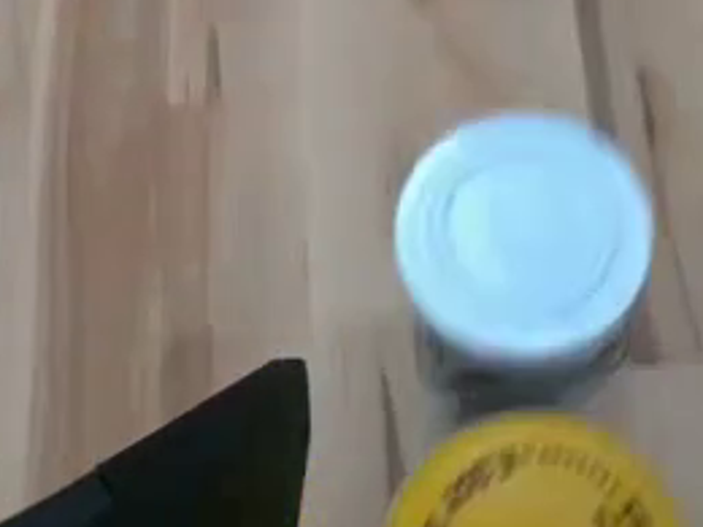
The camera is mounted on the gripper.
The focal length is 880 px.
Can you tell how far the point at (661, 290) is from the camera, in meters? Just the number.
0.249
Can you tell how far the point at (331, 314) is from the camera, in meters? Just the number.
0.261
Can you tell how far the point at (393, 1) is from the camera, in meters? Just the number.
0.291
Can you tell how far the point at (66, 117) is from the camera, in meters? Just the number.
0.293
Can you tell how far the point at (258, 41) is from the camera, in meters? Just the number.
0.292
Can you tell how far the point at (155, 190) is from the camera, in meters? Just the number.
0.281
